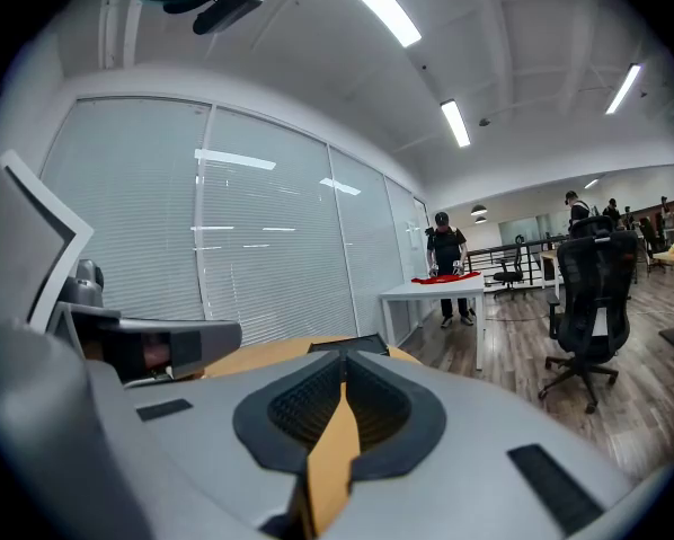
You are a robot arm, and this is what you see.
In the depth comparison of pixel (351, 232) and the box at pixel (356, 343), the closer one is the box at pixel (356, 343).
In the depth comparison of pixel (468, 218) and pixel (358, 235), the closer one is pixel (358, 235).
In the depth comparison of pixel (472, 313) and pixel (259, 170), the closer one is pixel (259, 170).
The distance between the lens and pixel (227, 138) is 0.85 m.
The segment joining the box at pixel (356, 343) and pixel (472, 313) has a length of 2.62 m.
